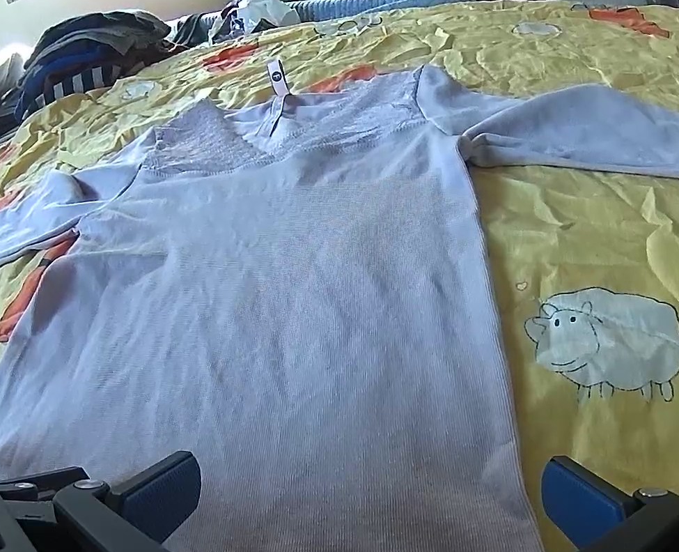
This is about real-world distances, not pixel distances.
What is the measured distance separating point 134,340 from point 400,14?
70.5 cm

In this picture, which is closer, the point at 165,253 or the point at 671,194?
the point at 671,194

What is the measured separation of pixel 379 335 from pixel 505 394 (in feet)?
0.21

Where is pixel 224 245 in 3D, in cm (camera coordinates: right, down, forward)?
(-7.0, -1.9, 31.3)

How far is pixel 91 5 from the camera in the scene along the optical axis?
76.79 inches

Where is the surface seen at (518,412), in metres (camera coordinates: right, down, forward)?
(0.068, 0.051, 0.184)

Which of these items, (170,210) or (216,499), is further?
(170,210)

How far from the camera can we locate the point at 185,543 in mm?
169

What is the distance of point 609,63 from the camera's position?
0.46 m

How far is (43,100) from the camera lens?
78.3 cm

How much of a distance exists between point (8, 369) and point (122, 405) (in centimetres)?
11.0

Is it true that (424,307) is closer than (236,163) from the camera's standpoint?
Yes

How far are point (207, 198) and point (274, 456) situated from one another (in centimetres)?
22.6

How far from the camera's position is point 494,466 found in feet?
0.55

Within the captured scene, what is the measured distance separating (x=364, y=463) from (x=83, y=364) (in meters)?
0.17

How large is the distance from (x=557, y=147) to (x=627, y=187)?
0.06m

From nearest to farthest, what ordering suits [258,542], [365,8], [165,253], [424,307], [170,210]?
[258,542] → [424,307] → [165,253] → [170,210] → [365,8]

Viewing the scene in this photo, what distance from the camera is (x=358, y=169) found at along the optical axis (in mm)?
351

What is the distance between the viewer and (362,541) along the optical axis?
15.7 cm

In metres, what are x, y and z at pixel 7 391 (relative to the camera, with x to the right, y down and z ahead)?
(-0.201, 0.063, 0.260)

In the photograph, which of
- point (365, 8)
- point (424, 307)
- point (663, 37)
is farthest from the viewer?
point (365, 8)

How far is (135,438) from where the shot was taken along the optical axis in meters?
0.21

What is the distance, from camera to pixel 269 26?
91.2cm
